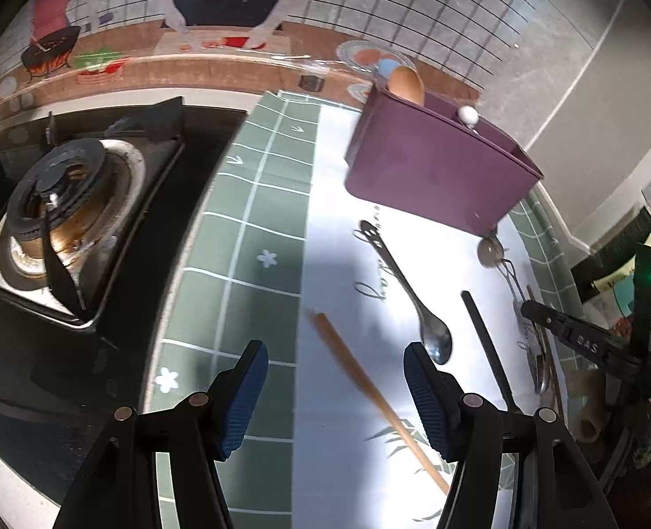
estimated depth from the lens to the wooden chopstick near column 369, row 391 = 16 cm
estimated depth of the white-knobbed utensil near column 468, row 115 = 22 cm
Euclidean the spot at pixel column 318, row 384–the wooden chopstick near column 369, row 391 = 3 cm
